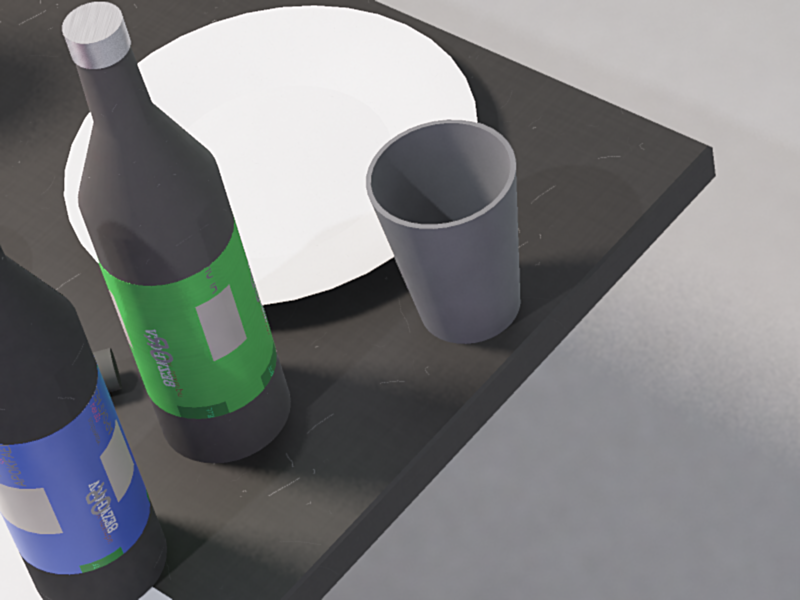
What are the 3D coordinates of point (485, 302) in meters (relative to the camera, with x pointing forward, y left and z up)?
(1.480, -0.048, -0.001)

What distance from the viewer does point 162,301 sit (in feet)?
4.525

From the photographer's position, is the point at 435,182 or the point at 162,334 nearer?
the point at 162,334

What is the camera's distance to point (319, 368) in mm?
1515

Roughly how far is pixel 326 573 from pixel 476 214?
0.212 meters

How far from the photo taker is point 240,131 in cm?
165.3

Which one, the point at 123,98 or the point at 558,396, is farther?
the point at 558,396

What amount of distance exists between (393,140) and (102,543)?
0.280 meters

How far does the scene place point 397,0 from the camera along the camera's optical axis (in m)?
3.036

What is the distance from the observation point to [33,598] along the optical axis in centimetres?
143.7

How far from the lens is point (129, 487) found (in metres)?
1.380

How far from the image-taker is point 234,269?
1394 millimetres

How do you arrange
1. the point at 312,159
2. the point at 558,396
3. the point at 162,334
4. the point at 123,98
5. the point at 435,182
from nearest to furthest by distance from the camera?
the point at 123,98, the point at 162,334, the point at 435,182, the point at 312,159, the point at 558,396

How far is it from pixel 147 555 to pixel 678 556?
1109 mm

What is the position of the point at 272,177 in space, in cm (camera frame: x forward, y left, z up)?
(162.1, 7.9, 7.6)

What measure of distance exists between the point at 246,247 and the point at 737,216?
48.01 inches

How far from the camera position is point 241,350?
1426 millimetres
